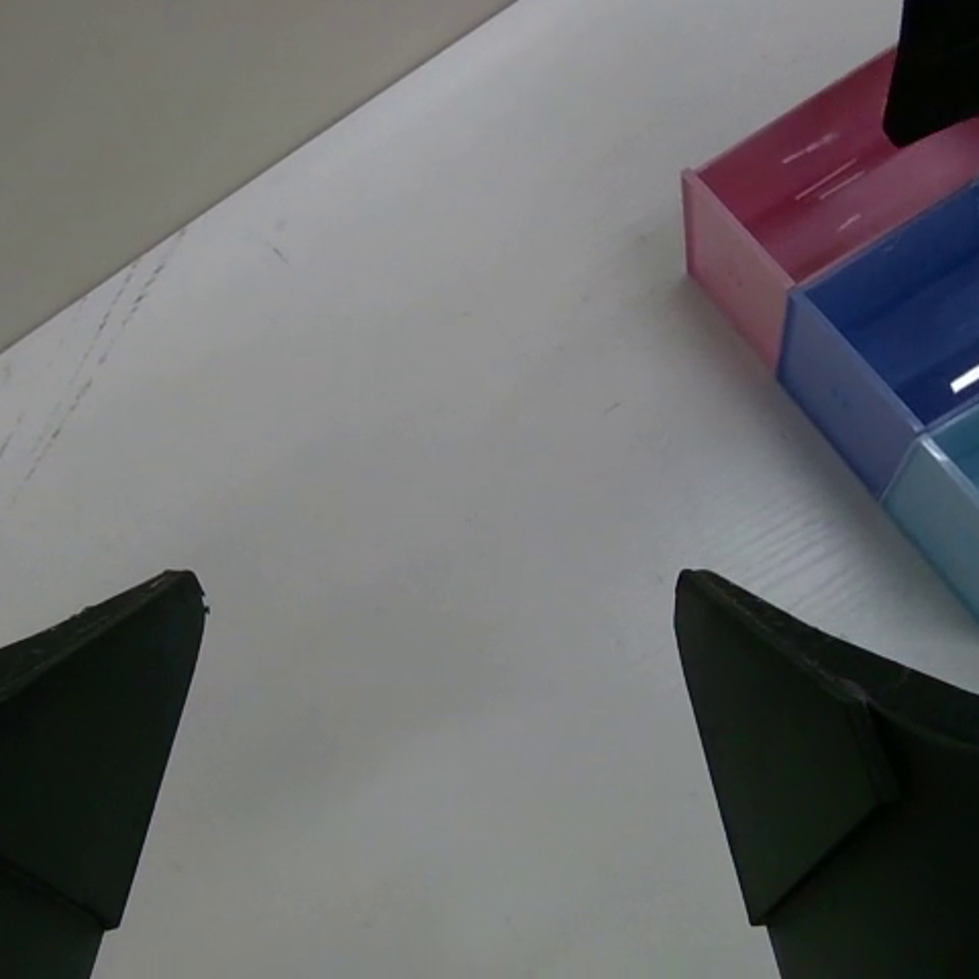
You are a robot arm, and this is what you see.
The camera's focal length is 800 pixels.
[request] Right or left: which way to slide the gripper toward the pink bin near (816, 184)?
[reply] Pretty sure it's right.
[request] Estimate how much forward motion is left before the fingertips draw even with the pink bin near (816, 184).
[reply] I'd say 284mm.
